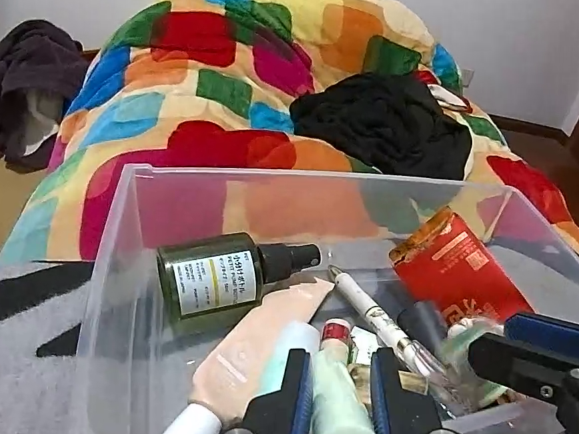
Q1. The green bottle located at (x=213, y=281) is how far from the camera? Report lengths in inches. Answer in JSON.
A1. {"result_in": 7.8}

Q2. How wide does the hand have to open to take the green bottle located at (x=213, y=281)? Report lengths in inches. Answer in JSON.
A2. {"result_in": 1.6}

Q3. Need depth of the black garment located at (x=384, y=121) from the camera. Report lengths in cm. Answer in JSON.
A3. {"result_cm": 65.5}

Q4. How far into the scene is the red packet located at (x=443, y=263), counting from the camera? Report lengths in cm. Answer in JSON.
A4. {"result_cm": 24.7}

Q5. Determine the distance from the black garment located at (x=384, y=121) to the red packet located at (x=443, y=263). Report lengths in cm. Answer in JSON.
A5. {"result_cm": 46.8}

